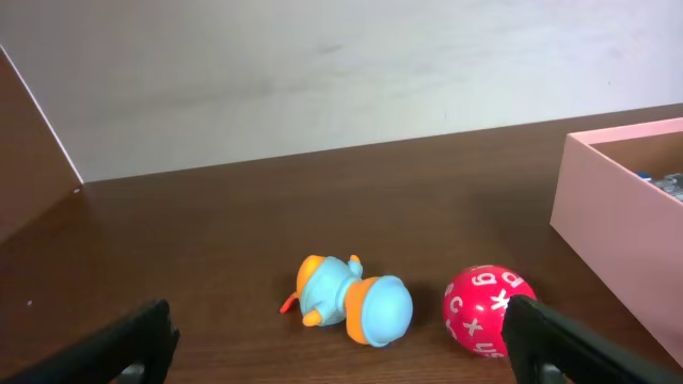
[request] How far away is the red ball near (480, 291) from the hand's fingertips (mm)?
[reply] 169 mm
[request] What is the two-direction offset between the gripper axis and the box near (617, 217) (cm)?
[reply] 20.9 cm right and 5.9 cm down
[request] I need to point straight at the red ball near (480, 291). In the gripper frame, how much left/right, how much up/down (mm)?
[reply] 93 mm right and 90 mm down
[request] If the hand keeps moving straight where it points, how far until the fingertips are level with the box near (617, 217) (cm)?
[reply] 15.6 cm
